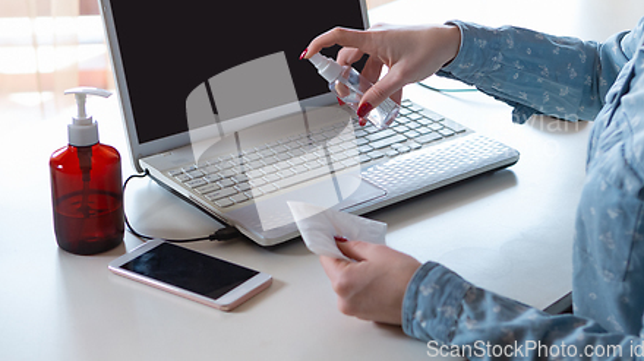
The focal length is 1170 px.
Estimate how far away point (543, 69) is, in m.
1.28
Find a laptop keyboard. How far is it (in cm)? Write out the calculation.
Location: (311, 160)
Edges: (179, 183), (460, 124)
Apparent size = √((460 − 179)² + (183 − 124)²) = 287 px
Real size ≈ 30.4 cm
Depth = focal length × real size / apparent size = 1170 × 30.4 / 287 = 123.9 cm
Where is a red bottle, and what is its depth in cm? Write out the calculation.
Location: (87, 186)
Edges: (82, 88), (90, 253)
Apparent size = √((90 − 82)² + (253 − 88)²) = 165 px
Real size ≈ 15.4 cm
Depth = focal length × real size / apparent size = 1170 × 15.4 / 165 = 109.2 cm
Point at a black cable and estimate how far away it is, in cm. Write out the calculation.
Location: (212, 237)
Edges: (122, 193), (233, 238)
Apparent size = √((233 − 122)² + (238 − 193)²) = 120 px
Real size ≈ 11.6 cm
Depth = focal length × real size / apparent size = 1170 × 11.6 / 120 = 113.1 cm
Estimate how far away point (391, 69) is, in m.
1.18
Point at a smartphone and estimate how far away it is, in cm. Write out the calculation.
Location: (191, 274)
Edges: (117, 257), (262, 290)
Apparent size = √((262 − 117)² + (290 − 257)²) = 149 px
Real size ≈ 13.6 cm
Depth = focal length × real size / apparent size = 1170 × 13.6 / 149 = 106.8 cm
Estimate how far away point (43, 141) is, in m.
1.31
